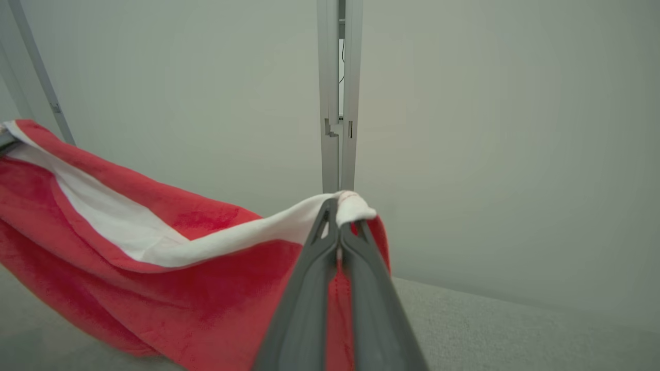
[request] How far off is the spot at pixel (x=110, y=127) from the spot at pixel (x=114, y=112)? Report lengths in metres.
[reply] Around 0.064 m, point to point.
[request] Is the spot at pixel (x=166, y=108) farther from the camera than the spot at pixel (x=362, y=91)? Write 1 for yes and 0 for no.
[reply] 1
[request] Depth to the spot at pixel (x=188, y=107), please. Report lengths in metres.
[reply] The depth is 0.633 m.
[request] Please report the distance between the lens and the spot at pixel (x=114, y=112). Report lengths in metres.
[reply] Looks like 0.727 m.
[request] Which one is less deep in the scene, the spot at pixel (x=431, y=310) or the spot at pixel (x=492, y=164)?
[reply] The closer one is the spot at pixel (x=431, y=310).
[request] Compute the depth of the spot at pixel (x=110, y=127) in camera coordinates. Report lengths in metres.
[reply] Depth: 0.760 m.
